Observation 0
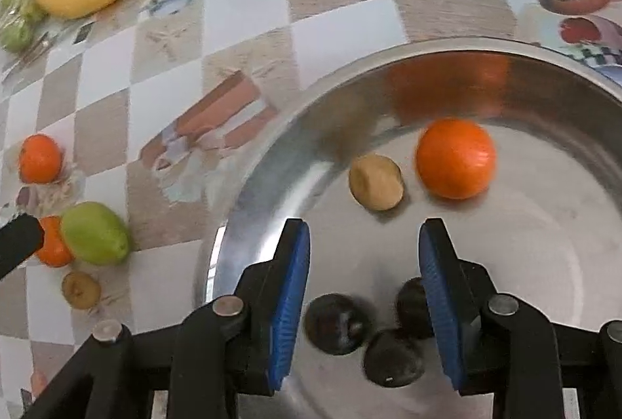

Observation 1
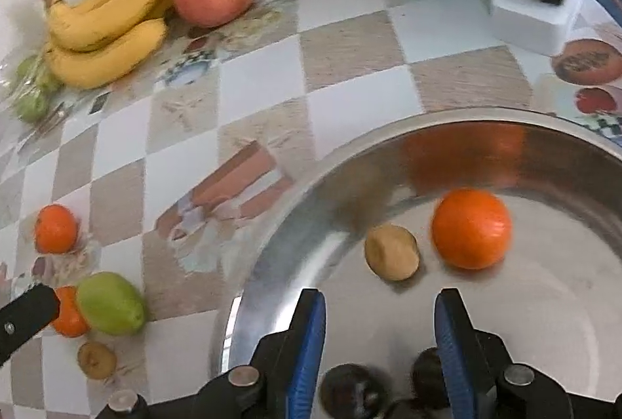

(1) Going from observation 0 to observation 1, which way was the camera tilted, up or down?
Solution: Up
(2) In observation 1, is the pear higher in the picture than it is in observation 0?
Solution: No
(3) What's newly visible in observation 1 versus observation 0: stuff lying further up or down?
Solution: Up
